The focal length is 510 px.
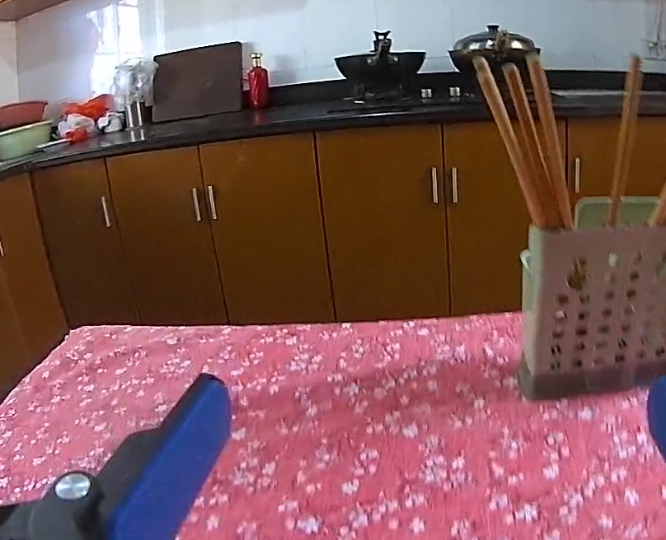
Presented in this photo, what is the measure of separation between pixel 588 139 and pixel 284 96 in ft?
3.93

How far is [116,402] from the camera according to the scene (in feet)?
1.38

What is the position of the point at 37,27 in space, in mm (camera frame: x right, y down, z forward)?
(-1597, -1171, 2071)

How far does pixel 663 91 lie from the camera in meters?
1.72

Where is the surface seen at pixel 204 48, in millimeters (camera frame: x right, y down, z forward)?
(-569, -896, 1930)

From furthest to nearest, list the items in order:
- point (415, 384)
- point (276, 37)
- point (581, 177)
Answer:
1. point (276, 37)
2. point (581, 177)
3. point (415, 384)

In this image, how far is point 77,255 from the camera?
177.3 centimetres

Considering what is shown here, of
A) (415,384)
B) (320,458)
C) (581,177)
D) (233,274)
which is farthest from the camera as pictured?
(233,274)

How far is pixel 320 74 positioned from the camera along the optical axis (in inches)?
76.70

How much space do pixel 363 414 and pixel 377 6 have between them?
6.061ft

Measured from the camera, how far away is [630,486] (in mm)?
254

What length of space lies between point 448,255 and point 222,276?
754 mm

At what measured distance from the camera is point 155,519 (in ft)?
0.27

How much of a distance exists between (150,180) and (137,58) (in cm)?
76.8

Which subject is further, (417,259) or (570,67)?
(570,67)

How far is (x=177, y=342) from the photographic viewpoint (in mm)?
516

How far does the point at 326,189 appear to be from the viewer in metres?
1.53

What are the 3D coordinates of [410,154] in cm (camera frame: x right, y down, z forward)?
(22.2, -34.0, 145.1)

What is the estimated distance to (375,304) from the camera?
165.0 cm

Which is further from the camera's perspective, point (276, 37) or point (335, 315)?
point (276, 37)

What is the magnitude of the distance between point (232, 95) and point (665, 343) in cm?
191.2

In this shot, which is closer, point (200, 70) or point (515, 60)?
point (515, 60)

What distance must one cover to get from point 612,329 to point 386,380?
187 millimetres
